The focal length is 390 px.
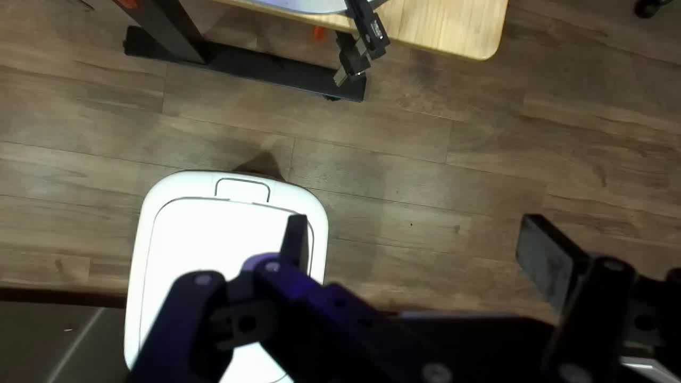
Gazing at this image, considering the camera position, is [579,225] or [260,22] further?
[579,225]

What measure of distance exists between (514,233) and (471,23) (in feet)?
3.666

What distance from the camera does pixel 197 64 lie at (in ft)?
3.624

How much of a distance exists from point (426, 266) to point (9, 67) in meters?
1.386

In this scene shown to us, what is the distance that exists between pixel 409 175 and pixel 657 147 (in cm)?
96.8

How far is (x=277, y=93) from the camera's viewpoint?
1.210 metres

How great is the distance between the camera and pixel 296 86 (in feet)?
3.745

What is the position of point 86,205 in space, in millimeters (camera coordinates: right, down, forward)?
(-757, 37, 1156)

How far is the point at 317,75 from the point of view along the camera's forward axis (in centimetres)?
114.8

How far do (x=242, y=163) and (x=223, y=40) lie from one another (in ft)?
1.205

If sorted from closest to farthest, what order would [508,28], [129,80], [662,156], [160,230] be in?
[160,230], [129,80], [508,28], [662,156]

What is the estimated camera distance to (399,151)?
1.295 m

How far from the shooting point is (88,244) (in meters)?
1.168

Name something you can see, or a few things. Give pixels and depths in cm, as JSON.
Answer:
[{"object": "lid", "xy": [207, 234], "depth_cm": 64.4}]

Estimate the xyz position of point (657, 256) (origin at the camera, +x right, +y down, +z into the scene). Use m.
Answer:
(1.219, 0.249, 1.515)

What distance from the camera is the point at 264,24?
3.870 feet

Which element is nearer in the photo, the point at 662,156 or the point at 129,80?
the point at 129,80

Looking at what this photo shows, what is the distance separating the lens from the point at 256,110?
1.206m
